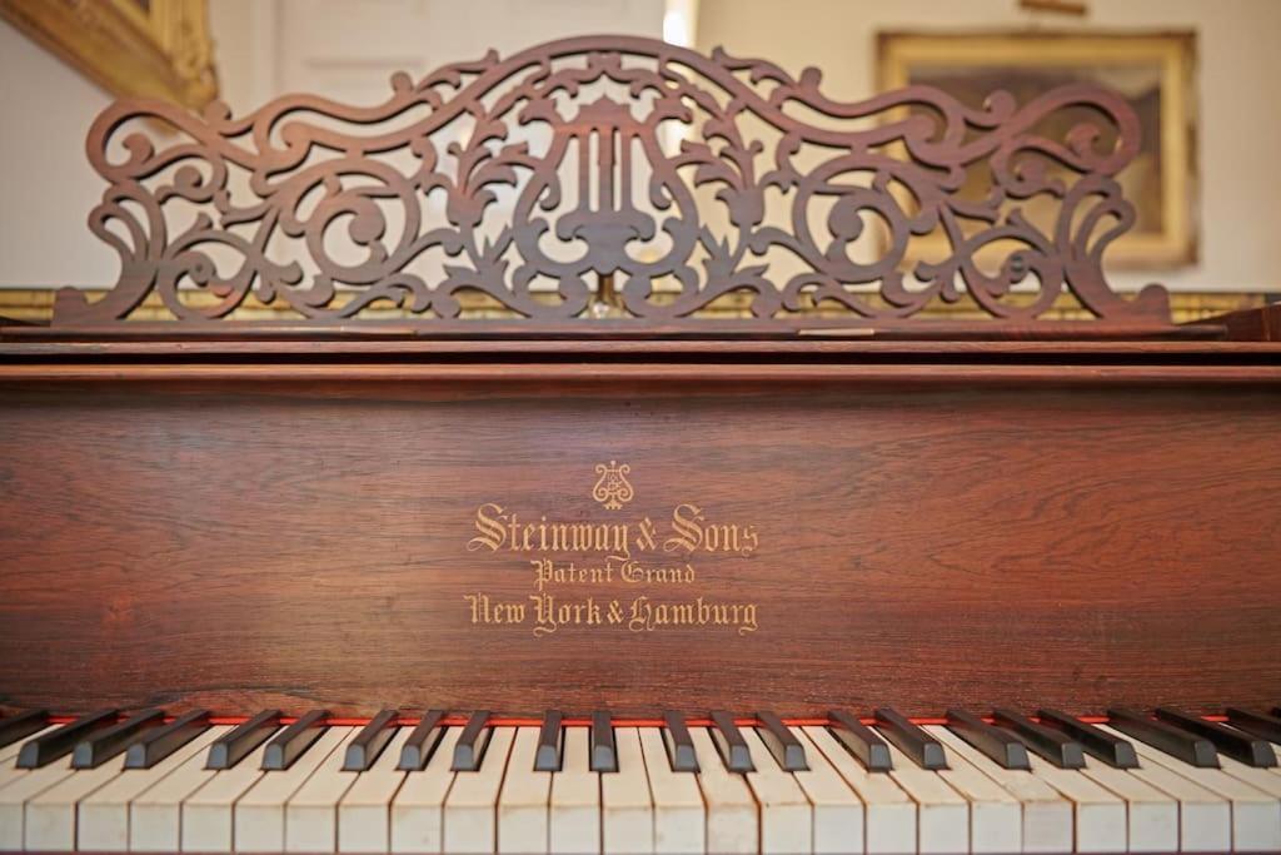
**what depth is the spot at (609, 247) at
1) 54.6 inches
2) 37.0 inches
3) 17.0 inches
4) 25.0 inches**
4

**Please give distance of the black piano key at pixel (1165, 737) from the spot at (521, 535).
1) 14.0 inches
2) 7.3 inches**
1

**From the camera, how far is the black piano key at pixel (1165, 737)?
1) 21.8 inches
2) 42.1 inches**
1

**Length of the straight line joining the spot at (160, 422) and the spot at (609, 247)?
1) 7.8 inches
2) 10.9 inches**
2

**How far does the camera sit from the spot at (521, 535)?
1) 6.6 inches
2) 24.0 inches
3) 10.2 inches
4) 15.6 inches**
2

